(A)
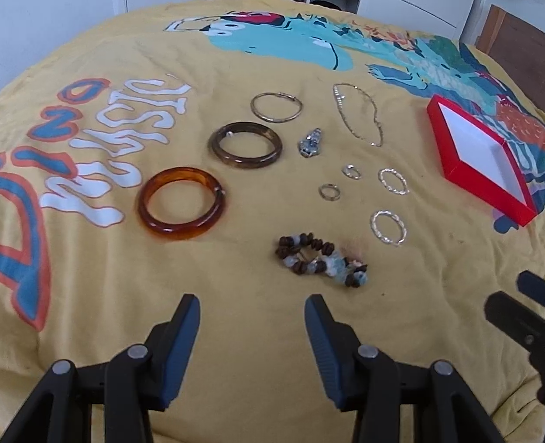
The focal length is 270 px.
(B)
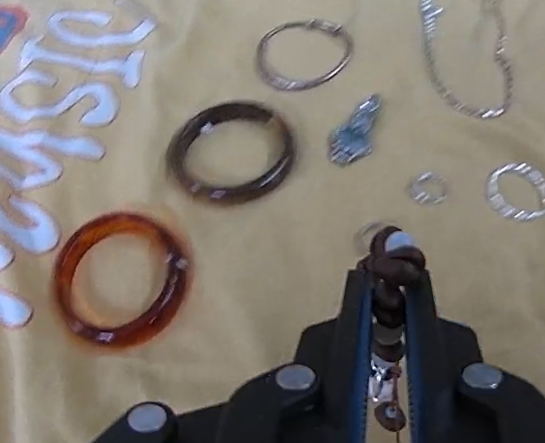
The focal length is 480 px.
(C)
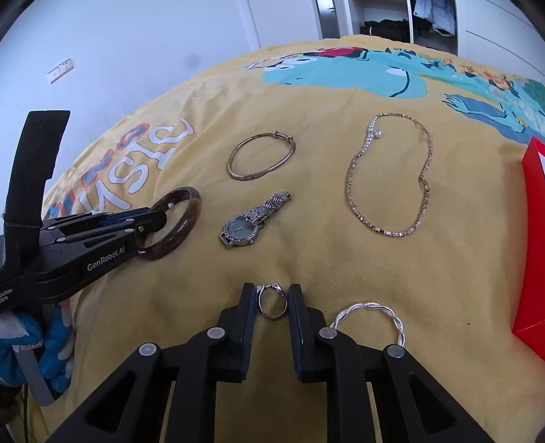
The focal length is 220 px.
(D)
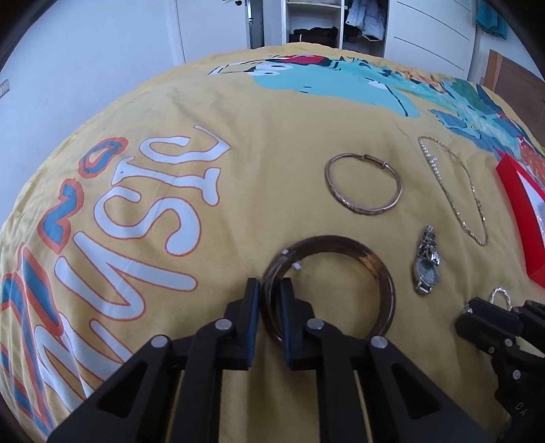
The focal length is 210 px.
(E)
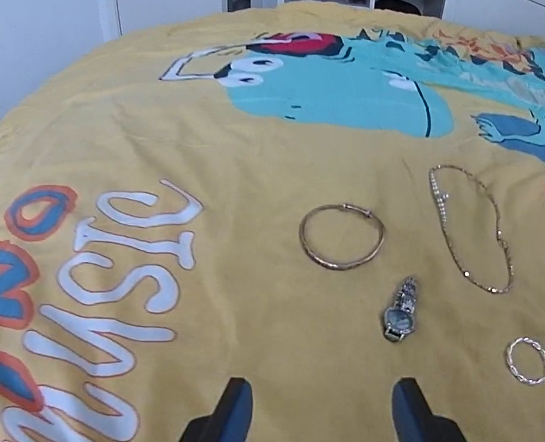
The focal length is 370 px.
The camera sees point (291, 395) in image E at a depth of 8 inches.
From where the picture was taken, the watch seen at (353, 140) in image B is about 11 inches away.
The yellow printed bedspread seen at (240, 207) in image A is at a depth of 9 inches.
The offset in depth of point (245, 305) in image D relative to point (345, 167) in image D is -3 inches.
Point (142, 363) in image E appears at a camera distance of 8 inches.
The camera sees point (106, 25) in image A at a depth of 24 inches.
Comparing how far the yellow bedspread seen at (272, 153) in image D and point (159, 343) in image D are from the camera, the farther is the yellow bedspread seen at (272, 153) in image D.
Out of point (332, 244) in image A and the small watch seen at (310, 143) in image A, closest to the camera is point (332, 244) in image A.
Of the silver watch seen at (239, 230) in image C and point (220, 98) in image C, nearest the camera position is the silver watch seen at (239, 230) in image C.
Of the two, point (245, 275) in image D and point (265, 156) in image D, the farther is point (265, 156) in image D.
